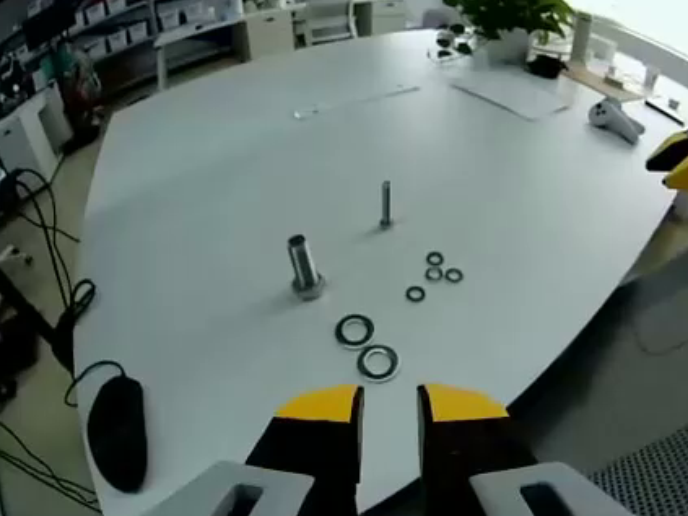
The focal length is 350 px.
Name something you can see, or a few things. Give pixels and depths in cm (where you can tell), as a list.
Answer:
- potted plant (511, 5): 71.5 cm
- black mouse (117, 430)

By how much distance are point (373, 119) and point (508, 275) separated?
402 millimetres

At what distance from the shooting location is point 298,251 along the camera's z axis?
0.983ft

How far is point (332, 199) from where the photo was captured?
1.461 feet

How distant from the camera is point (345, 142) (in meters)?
0.55

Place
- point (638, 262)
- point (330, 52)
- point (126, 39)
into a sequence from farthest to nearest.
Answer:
point (126, 39)
point (330, 52)
point (638, 262)

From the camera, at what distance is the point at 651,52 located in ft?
4.01

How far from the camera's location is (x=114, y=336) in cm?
32.3

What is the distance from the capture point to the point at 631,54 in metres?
1.36

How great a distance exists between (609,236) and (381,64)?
30.10 inches

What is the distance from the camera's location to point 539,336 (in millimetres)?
280

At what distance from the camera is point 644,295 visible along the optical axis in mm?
269

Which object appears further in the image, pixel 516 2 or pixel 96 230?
pixel 516 2

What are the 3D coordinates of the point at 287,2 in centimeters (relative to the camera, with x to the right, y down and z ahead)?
(-71.3, -272.8, 294.3)

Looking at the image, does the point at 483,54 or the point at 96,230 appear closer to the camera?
the point at 96,230

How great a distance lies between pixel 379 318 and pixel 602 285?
0.831ft

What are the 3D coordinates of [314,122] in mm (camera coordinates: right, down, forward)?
(-59, -250, 607)

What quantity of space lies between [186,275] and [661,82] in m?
1.86
